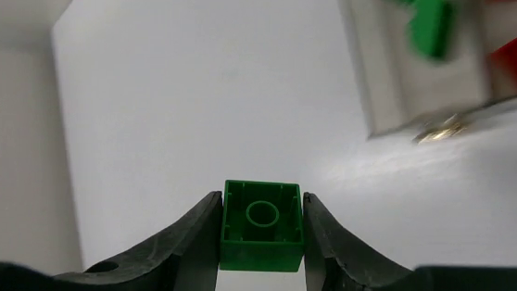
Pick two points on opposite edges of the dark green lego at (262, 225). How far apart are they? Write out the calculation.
Actual size ≈ 3.4 cm
Endpoints: (261, 271), (264, 183)
Size in the image = √((264 − 261)² + (271 − 183)²) = 88 px
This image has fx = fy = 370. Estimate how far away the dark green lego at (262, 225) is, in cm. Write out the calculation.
Depth = focal length × actual size / size in the image = 370 × 3.4 / 88 = 14.3 cm
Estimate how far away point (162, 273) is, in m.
0.073
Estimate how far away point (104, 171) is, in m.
0.693
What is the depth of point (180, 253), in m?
0.085
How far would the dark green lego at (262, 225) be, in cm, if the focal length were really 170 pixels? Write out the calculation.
Depth = focal length × actual size / size in the image = 170 × 3.4 / 88 = 6.6 cm
